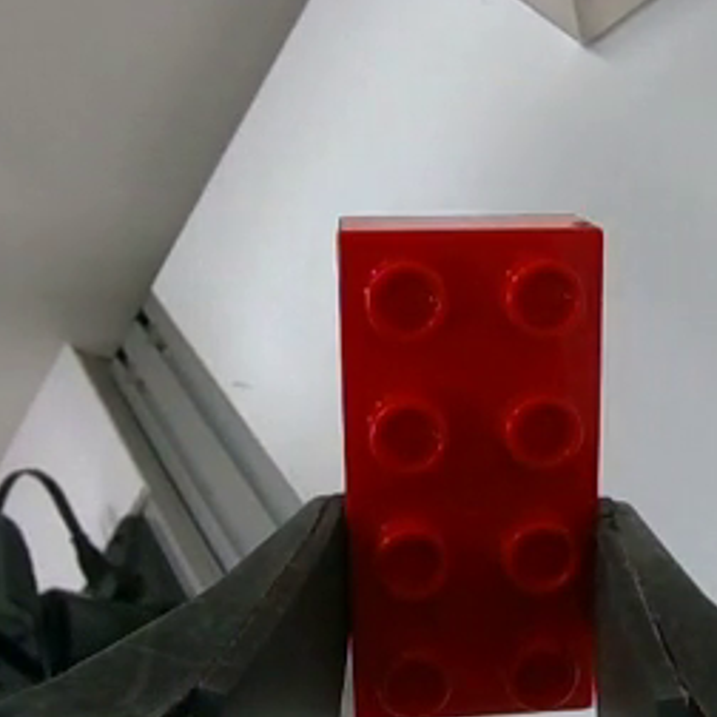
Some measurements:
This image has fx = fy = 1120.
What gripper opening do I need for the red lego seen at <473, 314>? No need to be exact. 1 inch
